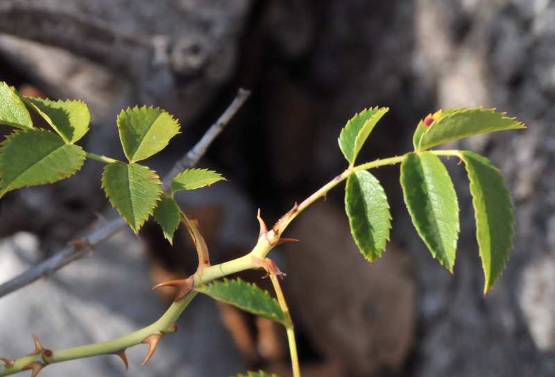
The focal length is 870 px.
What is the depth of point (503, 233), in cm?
14.3
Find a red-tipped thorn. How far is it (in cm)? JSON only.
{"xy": [178, 286], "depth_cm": 14.3}
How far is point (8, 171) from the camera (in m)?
0.137
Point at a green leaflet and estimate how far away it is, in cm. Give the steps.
Location: (490, 214)
Edge pixels: (479, 155), (492, 285)
Apparent size = √((492 − 479)² + (285 − 155)²) = 131 px
Actual size ≈ 2.2 cm
Depth = focal length × actual size ÷ apparent size = 870 × 2.2 ÷ 131 = 14.6 cm
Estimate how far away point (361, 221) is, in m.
0.148
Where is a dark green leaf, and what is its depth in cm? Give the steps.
Location: (432, 205)
Edge pixels: (417, 153), (451, 271)
Apparent size = √((451 − 417)² + (271 − 153)²) = 123 px
Actual size ≈ 2.1 cm
Depth = focal length × actual size ÷ apparent size = 870 × 2.1 ÷ 123 = 14.9 cm
